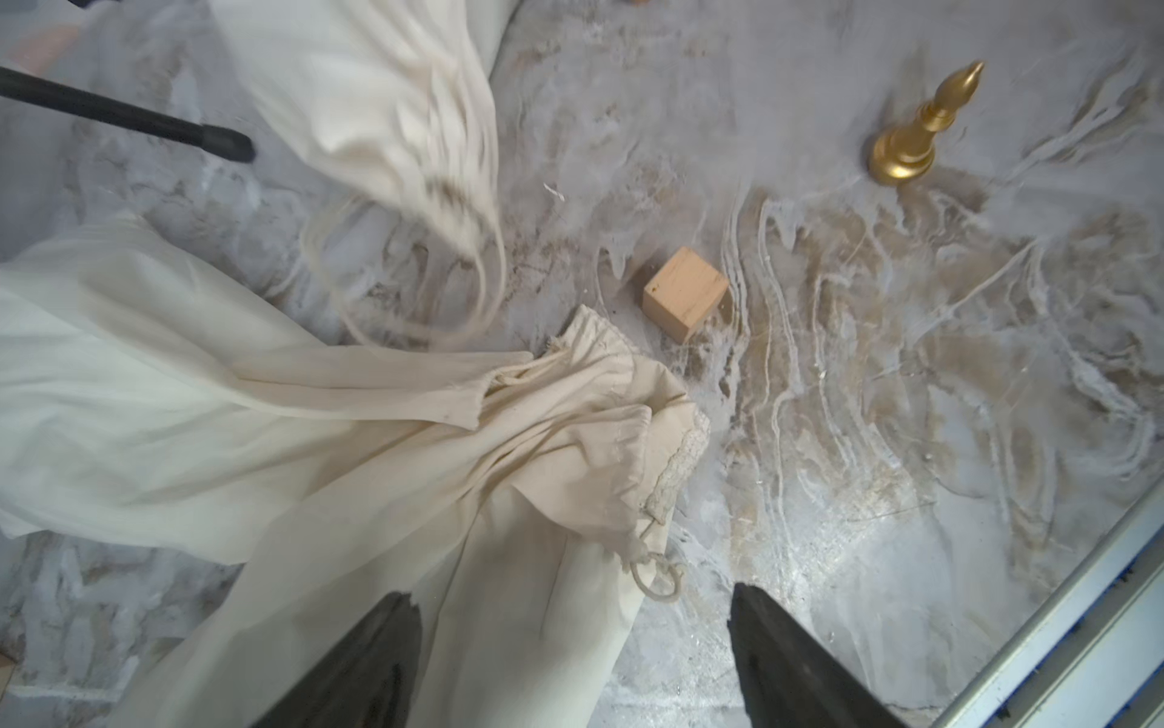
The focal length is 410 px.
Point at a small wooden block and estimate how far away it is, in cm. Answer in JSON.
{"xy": [685, 292], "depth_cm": 19.9}
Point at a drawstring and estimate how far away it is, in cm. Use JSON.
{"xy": [664, 565], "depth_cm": 20.2}
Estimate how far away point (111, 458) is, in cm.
16.7
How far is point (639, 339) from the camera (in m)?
0.226
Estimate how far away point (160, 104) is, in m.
0.307
